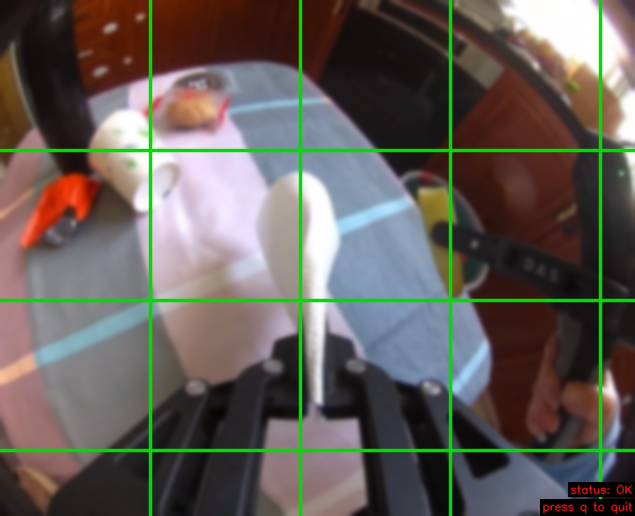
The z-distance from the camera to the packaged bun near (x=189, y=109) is 8.4 inches.
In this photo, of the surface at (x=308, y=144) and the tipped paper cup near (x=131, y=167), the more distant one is the surface at (x=308, y=144).
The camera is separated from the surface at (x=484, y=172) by 19.3 inches.
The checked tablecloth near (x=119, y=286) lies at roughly 6.0 inches from the camera.
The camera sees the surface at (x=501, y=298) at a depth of 22.0 inches.
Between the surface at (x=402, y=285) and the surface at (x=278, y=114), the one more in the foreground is the surface at (x=402, y=285).
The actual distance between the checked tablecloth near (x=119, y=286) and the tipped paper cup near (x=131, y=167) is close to 3.8 inches.
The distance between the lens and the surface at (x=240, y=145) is 9.6 inches.
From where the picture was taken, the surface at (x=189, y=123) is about 8.9 inches away.
